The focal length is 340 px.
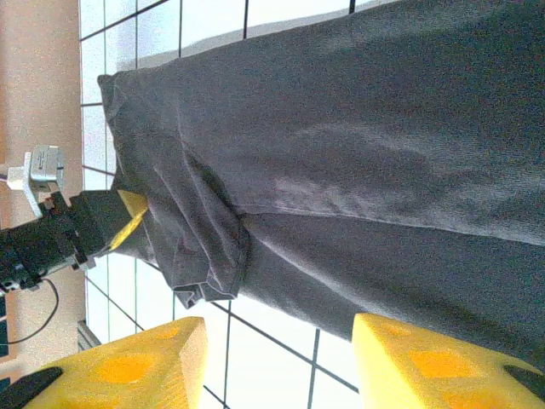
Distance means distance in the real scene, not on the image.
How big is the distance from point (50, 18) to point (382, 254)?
63.8cm

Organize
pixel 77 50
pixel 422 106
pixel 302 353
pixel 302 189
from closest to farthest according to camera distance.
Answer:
pixel 422 106 < pixel 302 189 < pixel 302 353 < pixel 77 50

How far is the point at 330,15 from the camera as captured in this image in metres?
0.216

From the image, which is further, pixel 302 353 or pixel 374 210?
pixel 302 353

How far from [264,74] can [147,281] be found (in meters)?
0.311

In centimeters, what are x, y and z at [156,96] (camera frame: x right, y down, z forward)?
(-11.6, -11.1, 33.5)

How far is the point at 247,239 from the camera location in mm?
281

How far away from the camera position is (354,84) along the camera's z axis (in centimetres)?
20.4

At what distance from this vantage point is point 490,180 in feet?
0.515

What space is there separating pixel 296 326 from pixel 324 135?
14.5 centimetres

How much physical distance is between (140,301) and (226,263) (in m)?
0.243

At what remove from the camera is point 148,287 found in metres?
0.432

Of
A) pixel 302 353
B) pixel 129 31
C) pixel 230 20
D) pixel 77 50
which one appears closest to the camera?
pixel 302 353

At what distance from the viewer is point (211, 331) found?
33.9 cm

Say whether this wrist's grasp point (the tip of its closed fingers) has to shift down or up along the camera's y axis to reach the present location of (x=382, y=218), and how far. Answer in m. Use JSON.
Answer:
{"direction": "up", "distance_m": 0.028}

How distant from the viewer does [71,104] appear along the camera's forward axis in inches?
22.65

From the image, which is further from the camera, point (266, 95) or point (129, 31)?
point (129, 31)

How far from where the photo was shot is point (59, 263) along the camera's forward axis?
0.320 m

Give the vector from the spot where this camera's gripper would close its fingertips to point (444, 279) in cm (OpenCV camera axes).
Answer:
(9.0, 0.4, 8.6)

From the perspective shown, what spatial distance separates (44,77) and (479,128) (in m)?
0.637

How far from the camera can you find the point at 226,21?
11.29 inches

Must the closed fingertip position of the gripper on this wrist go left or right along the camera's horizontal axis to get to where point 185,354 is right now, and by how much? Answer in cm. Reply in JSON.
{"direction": "left", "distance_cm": 2.2}

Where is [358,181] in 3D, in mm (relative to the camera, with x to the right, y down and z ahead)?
(51, -16, 198)

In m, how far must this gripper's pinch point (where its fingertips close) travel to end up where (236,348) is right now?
0.243

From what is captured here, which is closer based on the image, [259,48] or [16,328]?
[259,48]

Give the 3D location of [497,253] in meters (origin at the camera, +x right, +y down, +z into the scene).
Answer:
(0.109, 0.022, 0.161)

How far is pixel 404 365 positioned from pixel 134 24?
1.512 feet
